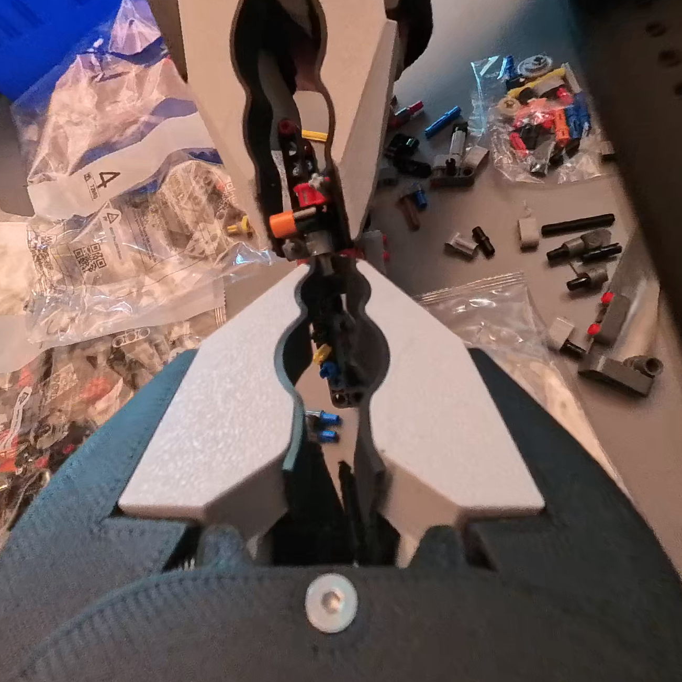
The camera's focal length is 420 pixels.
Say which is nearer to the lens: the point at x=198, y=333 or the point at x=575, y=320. The point at x=575, y=320
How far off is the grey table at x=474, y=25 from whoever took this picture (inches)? Roughly 10.1 in
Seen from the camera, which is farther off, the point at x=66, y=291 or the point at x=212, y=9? The point at x=66, y=291
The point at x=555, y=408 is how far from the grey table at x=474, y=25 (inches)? Roughly 9.6 in
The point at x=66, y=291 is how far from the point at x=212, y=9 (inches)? Roughly 8.0 in
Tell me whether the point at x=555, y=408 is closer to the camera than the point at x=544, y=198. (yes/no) Yes
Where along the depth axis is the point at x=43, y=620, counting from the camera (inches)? Roughly 2.1 in
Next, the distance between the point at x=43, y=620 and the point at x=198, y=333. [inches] Roughly 8.0 in
